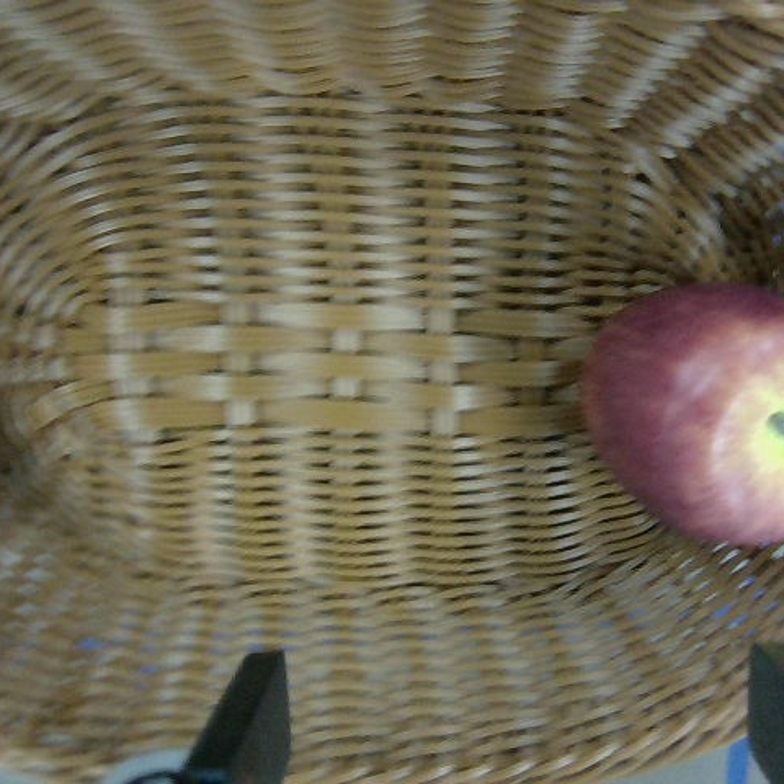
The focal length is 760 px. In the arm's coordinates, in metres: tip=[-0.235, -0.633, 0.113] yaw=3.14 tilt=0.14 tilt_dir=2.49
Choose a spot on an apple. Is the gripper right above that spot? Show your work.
Apple: pixel (732, 407)
Where the gripper would land: (456, 497)
Gap right in the image ≈ 0.068 m
Gap up in the image ≈ 0.044 m
Image right, in the arm's axes = (cos(yaw), sin(yaw)) = (cos(3.14), sin(3.14)) = (-1.000, 0.002)
Image up, in the arm's axes = (-sin(yaw), cos(yaw)) = (-0.002, -1.000)
Move = gap right · image right + gap up · image up = 0.068 · (-1.000, 0.002) + 0.044 · (-0.002, -1.000) = (-0.068, -0.044) m
Goal = tip + move = (-0.235, -0.633) + (-0.068, -0.044) = (-0.303, -0.677) m
Distance to move = √((-0.068)² + (-0.044)²) = 0.081 m
Lined up (within 0.02 m)? 0.081 ≥ 0.02, so no
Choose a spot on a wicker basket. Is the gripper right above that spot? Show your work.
Wicker basket: pixel (281, 265)
Where the gripper would land: (456, 497)
Gap right in the image ≈ -0.054 m
Gap up in the image ≈ 0.084 m
Image right, in the arm's axes = (cos(yaw), sin(yaw)) = (cos(3.14), sin(3.14)) = (-1.000, 0.002)
Image up, in the arm's axes = (-sin(yaw), cos(yaw)) = (-0.002, -1.000)
Move = gap right · image right + gap up · image up = -0.054 · (-1.000, 0.002) + 0.084 · (-0.002, -1.000) = (0.054, -0.084) m
Goal = tip + move = (-0.235, -0.633) + (0.054, -0.084) = (-0.181, -0.717) m
Distance to move = √(0.054² + (-0.084)²) = 0.100 m
Lined up (within 0.02 m)? 0.100 ≥ 0.02, so no
